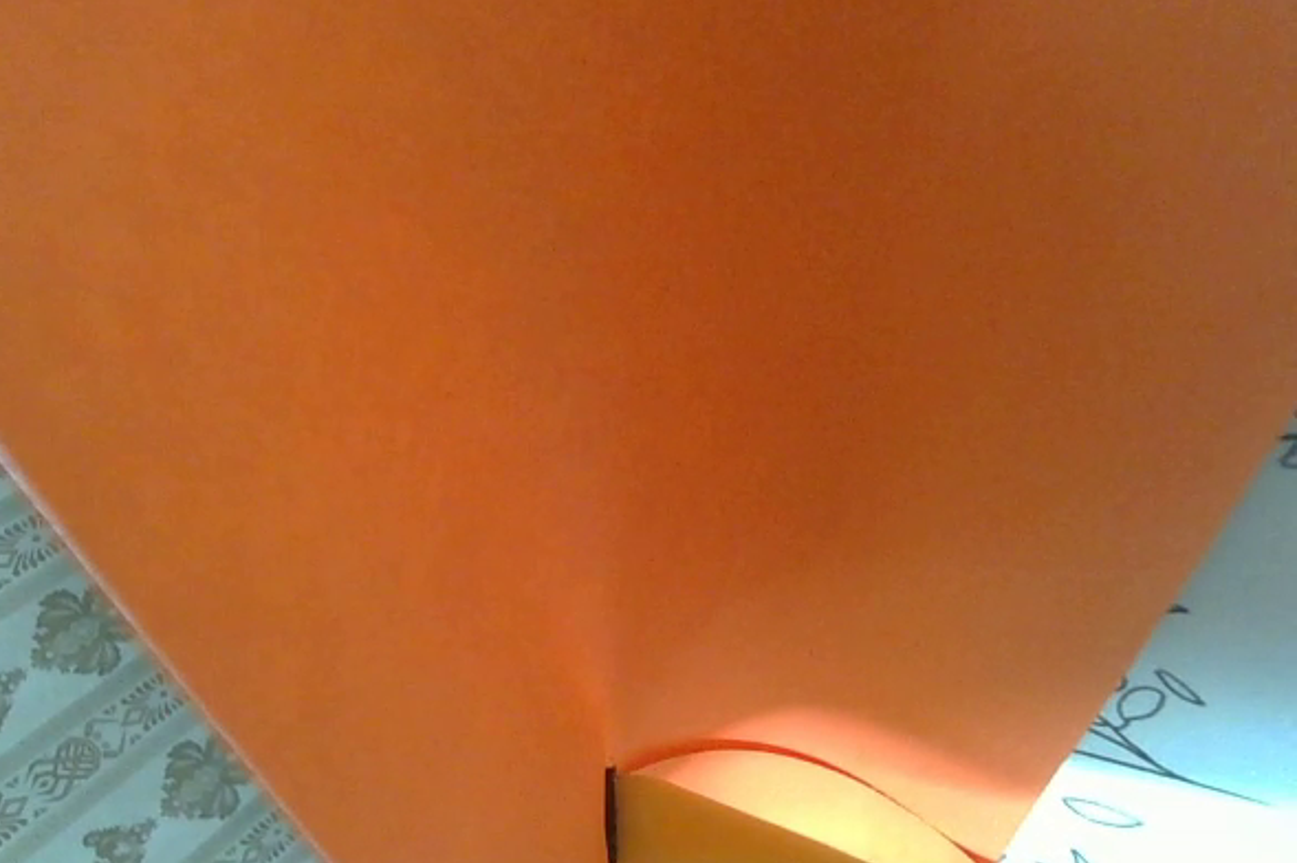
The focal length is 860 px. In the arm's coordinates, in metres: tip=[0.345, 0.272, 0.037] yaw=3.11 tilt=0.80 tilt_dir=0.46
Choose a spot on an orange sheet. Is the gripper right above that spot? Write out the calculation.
Orange sheet: at (785, 476)
Spot straight below the gripper: (671, 746)
Offset right in the image ≈ 0.001 m
Offset up in the image ≈ 0.035 m
Image right, in the arm's axes = (cos(yaw), sin(yaw)) = (cos(3.11), sin(3.11)) = (-1.000, 0.032)
Image up, in the arm's axes = (-sin(yaw), cos(yaw)) = (-0.032, -1.000)
Move = offset right × image right + offset up × image up = 0.001 × (-1.000, 0.032) + 0.035 × (-0.032, -1.000) = (-0.002, -0.035) m
New position = tip + move = (0.345, 0.272) + (-0.002, -0.035) = (0.343, 0.237) m
Distance to move = √((-0.002)² + (-0.035)²) = 0.035 m
Lined up (within 0.02 m)? 0.035 ≥ 0.02, so no
